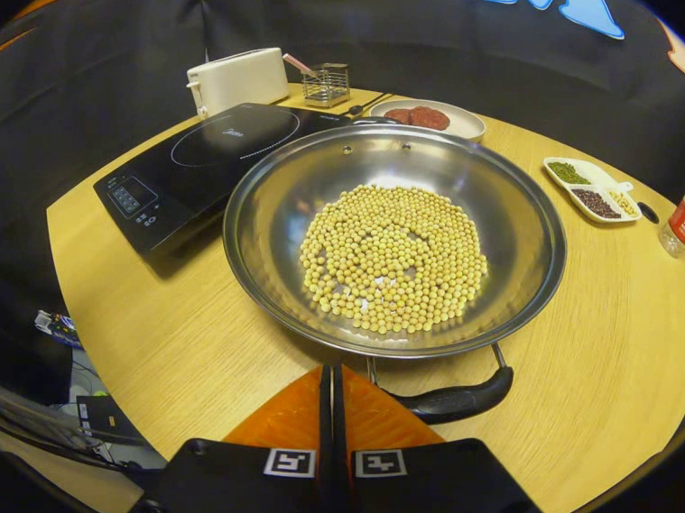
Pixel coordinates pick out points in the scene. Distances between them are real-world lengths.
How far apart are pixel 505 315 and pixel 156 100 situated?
135.7cm

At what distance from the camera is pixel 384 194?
0.967 feet

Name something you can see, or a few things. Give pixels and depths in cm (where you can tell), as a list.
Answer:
- small wire basket (328, 85)
- white toaster (238, 78): 45.9 cm
- big wood bench (178, 342): 20.5 cm
- wide shiny pot (521, 224): 22.4 cm
- plate (467, 123): 47.3 cm
- black induction cooktop (205, 161): 31.3 cm

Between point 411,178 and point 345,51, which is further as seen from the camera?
point 345,51

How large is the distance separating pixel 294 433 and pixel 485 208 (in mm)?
268

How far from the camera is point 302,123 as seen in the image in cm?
37.9

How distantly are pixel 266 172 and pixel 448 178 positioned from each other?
0.610ft

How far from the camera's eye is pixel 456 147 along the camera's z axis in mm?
271

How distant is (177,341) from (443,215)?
279 millimetres

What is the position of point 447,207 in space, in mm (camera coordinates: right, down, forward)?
(106, -55, 276)

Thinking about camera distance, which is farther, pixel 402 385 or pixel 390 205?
pixel 390 205

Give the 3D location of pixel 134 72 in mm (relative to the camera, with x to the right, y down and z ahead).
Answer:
(-823, -826, 690)

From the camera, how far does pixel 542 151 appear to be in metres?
0.424

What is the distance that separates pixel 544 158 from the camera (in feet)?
1.325

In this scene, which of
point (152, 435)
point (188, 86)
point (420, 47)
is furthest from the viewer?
point (420, 47)

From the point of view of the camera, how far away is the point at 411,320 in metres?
0.211

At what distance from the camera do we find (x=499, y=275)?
0.719 feet

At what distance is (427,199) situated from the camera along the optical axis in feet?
0.937
